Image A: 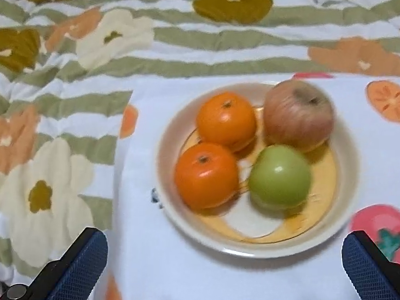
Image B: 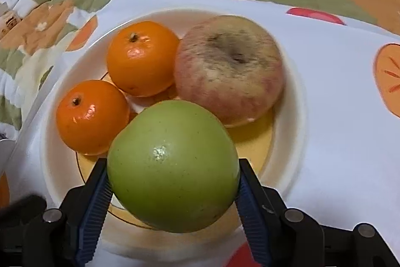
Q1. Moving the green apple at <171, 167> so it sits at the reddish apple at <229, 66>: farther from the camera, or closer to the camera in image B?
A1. farther

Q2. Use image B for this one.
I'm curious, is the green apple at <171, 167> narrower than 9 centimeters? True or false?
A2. True

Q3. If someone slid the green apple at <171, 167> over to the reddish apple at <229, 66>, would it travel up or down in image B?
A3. up

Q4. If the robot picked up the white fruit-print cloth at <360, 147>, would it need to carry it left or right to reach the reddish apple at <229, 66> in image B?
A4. left

